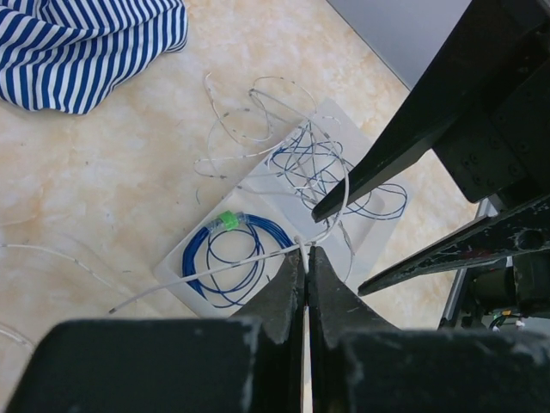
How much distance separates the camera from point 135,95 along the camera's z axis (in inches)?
16.22

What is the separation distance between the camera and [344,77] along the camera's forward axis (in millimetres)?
572

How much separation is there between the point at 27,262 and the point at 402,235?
43.9cm

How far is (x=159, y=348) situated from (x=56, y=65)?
0.395 m

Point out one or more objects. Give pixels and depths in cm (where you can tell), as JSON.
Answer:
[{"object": "blue-striped cloth", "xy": [58, 43], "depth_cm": 35.5}, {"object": "thin white cable", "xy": [221, 268]}, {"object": "coil", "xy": [199, 249], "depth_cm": 38.3}]

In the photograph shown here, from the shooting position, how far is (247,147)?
0.455 meters

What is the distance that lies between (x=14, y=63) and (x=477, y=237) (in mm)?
394

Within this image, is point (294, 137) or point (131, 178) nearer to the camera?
point (131, 178)

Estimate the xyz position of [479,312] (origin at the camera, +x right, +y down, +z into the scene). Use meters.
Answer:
(0.305, 0.158, 0.525)

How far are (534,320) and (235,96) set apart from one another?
23.82 inches

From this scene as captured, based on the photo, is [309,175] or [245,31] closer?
[309,175]

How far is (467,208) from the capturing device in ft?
2.003

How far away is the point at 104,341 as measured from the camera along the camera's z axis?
34 millimetres

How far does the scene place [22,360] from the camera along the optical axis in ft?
0.999

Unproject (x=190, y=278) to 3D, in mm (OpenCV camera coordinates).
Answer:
(-79, 67, 357)

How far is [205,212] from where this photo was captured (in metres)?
0.405

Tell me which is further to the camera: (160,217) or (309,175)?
(309,175)

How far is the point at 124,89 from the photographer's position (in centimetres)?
40.9
